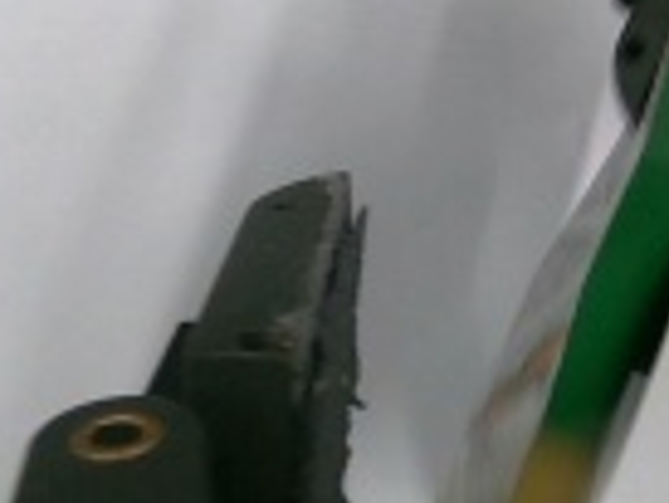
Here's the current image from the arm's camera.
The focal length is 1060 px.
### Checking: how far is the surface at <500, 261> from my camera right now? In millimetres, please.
283 millimeters

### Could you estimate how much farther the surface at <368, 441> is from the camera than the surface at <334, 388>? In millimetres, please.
177 millimeters

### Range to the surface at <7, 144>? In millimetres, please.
296 millimeters

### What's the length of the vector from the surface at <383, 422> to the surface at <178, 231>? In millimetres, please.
74 millimeters

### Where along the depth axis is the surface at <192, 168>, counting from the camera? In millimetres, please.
293 millimeters

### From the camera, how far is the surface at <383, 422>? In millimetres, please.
267 millimeters

